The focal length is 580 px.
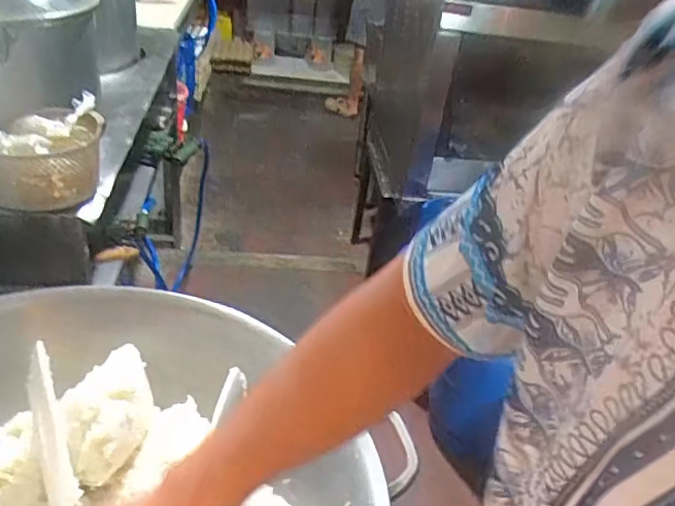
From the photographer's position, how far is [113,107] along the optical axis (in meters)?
1.272

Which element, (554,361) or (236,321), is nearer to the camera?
(554,361)

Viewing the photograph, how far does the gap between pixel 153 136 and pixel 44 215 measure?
2.787 feet

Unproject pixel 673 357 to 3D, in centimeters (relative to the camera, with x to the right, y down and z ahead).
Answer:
(13.0, 4.0, 22.6)

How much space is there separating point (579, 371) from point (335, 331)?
0.179m

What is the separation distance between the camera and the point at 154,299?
769mm

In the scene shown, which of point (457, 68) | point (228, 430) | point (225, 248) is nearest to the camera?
point (228, 430)

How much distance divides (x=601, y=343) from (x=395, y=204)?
5.269 ft

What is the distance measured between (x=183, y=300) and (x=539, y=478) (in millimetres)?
578

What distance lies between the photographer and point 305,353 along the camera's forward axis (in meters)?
0.407

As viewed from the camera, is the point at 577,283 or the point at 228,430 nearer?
the point at 577,283

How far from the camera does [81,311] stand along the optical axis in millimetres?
744

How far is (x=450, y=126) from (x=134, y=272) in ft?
3.420

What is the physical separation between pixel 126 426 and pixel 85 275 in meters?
0.581

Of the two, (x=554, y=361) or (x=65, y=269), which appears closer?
(x=554, y=361)

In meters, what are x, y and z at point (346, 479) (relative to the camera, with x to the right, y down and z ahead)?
(0.010, 0.248, 0.641)

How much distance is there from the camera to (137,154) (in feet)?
5.205

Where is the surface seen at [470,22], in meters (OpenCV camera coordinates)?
(0.300, -0.521, 1.314)

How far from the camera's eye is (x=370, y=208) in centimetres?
270.1

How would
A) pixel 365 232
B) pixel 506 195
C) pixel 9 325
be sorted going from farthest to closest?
pixel 365 232 > pixel 9 325 > pixel 506 195

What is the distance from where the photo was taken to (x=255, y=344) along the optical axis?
2.605ft

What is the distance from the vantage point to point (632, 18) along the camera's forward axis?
4.363 ft

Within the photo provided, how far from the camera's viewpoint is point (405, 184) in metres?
1.807
